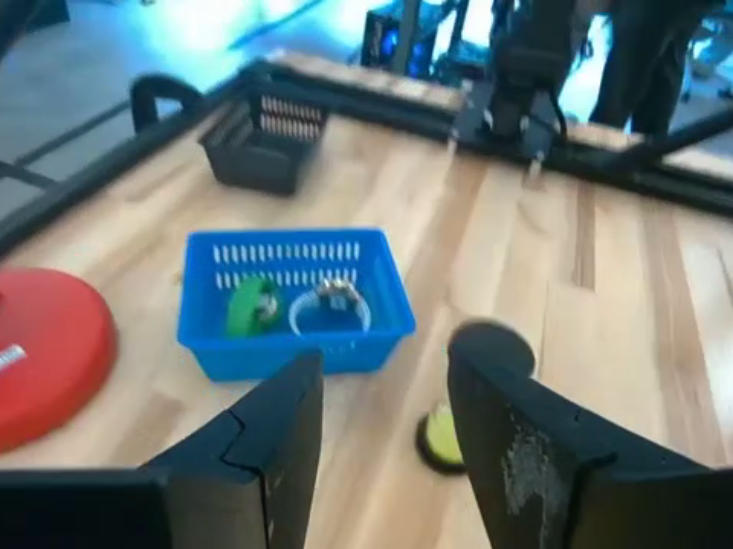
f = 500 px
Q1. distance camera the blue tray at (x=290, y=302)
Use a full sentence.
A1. The blue tray at (x=290, y=302) is at a depth of 40.6 centimeters.

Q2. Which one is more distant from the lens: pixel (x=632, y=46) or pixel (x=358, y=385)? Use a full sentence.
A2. Between pixel (x=632, y=46) and pixel (x=358, y=385), the more distant from the lens is pixel (x=358, y=385).

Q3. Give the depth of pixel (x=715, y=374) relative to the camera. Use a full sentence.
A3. In camera coordinates, pixel (x=715, y=374) has a depth of 41.0 centimeters.

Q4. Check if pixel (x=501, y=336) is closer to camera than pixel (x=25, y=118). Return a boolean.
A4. True

